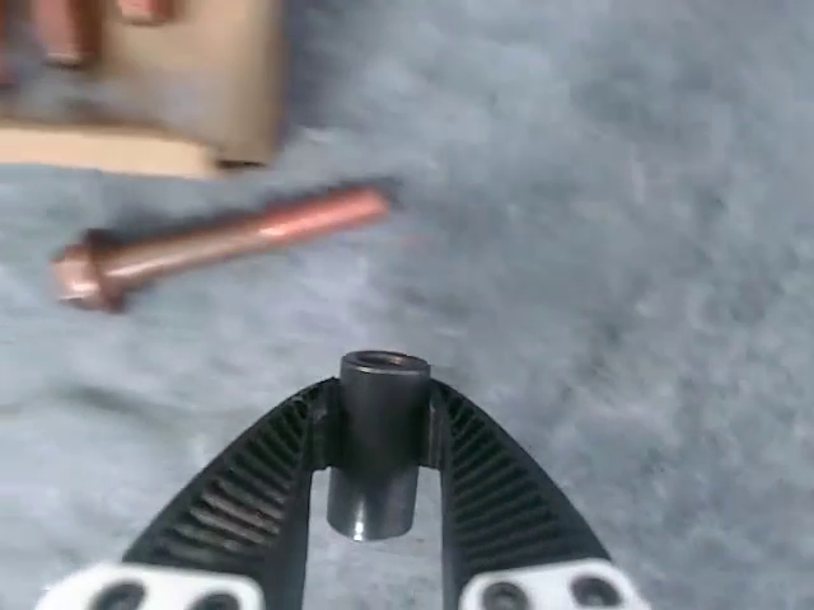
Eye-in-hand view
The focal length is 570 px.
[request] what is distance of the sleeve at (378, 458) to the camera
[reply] 11.6 centimetres
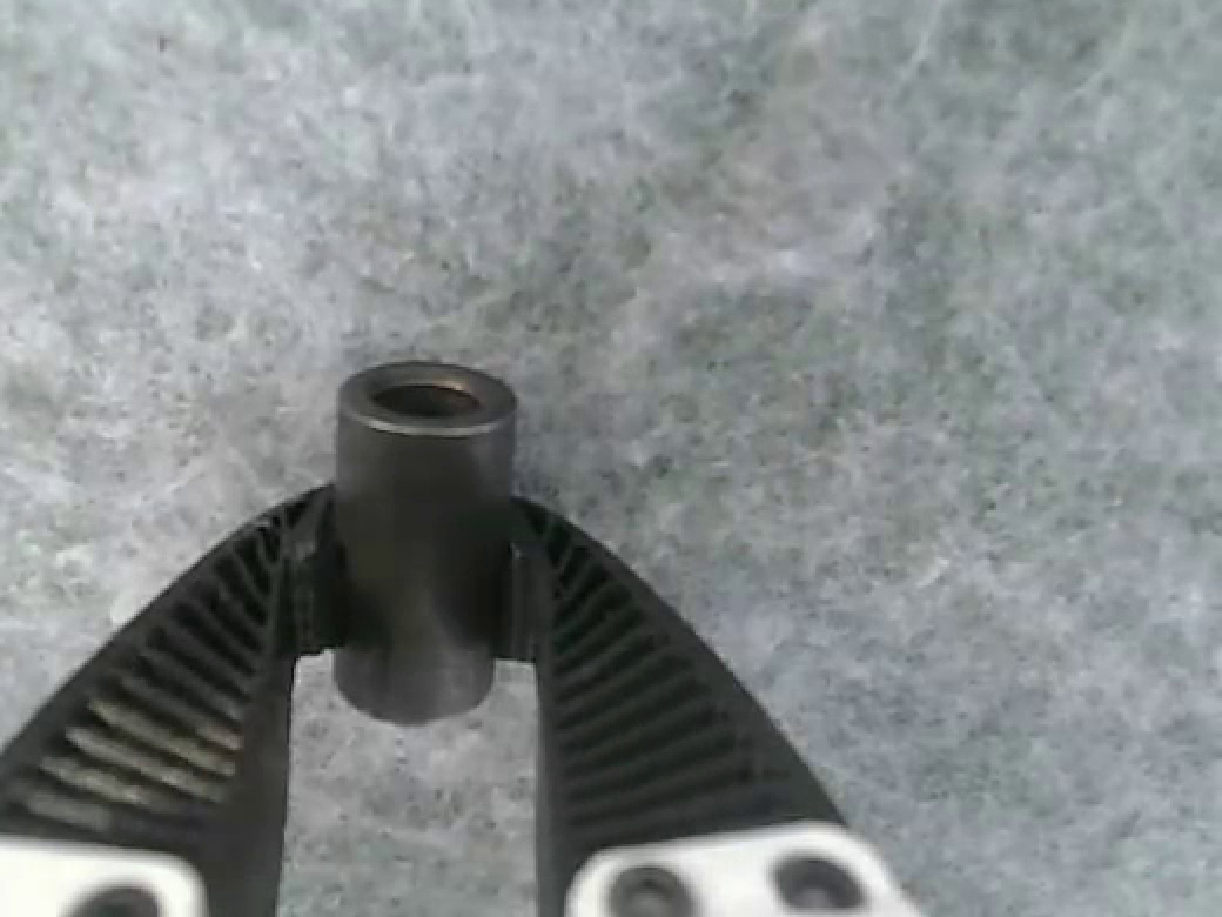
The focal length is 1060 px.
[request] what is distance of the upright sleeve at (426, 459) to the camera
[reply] 10.6 centimetres
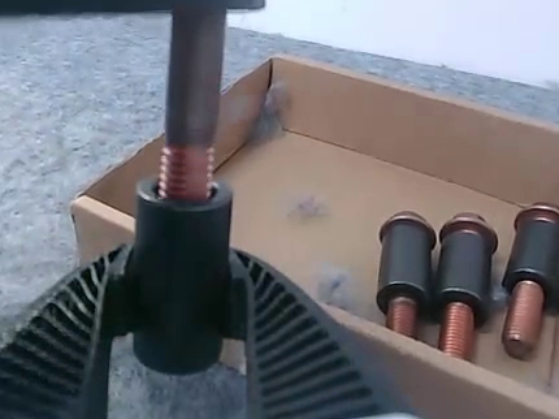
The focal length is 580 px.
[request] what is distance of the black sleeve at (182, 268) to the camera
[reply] 10.9 centimetres
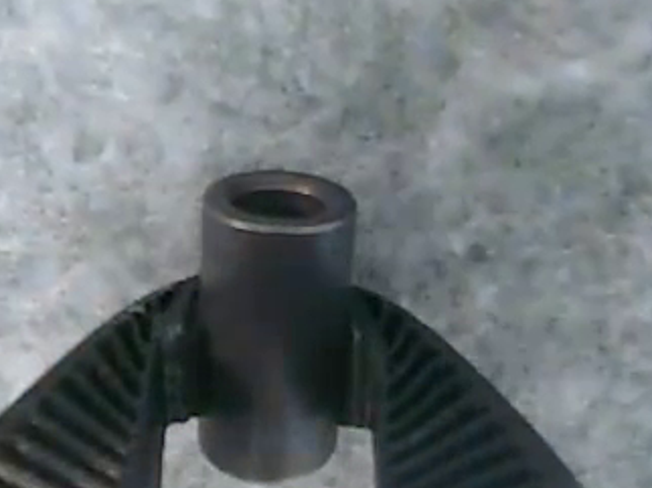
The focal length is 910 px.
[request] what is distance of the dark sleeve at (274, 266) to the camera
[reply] 10.6 centimetres
